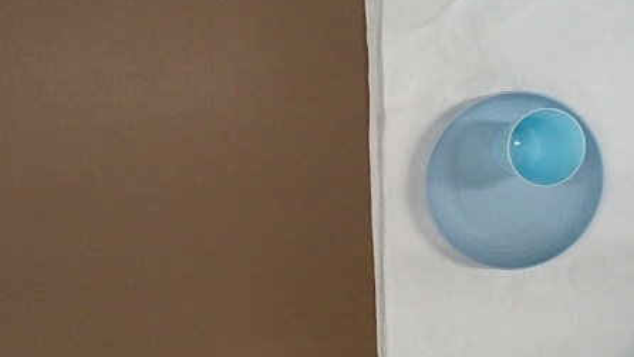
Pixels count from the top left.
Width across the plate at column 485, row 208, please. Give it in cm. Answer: 20.0
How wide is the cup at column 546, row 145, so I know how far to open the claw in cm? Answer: 9.3
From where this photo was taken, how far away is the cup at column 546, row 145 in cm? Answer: 59.5
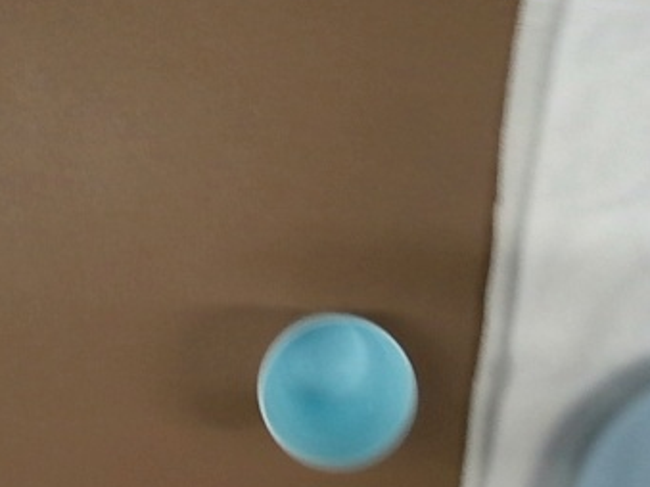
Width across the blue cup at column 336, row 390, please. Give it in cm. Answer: 8.5
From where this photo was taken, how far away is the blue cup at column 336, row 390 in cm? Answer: 42.4
